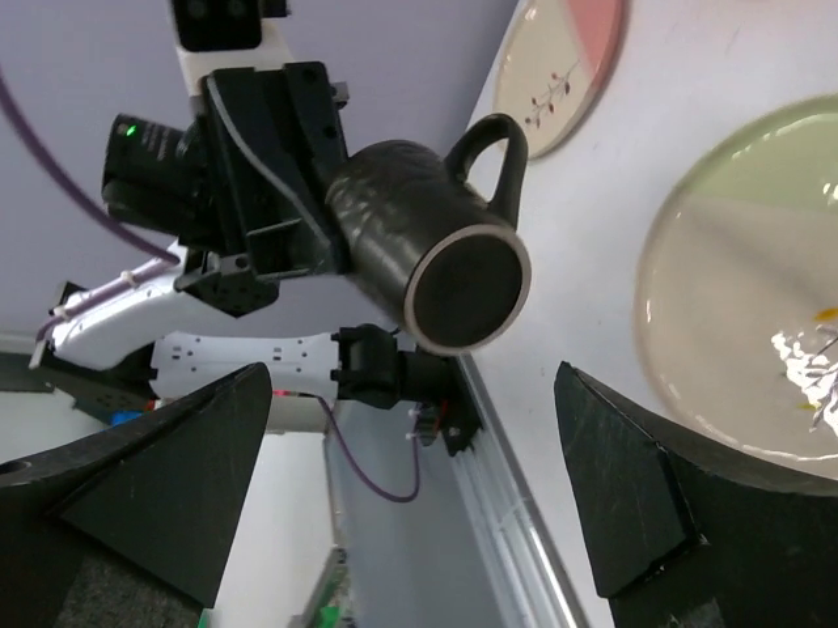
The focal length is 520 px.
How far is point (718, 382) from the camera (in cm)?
31.9
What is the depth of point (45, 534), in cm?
6.4
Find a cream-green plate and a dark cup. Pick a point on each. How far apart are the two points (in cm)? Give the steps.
Cream-green plate: pixel (737, 301), depth ≈ 31.6 cm
Dark cup: pixel (440, 258), depth ≈ 16.6 cm
Difference in the image plane ≈ 18.8 cm
Depth difference = 31.6 - 16.6 = 15.0 cm
Distance = sqrt(difference in the image plane^2 + depth difference^2) = sqrt(18.8^2 + 15.0^2) = 24.1 cm
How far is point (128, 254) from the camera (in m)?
0.75
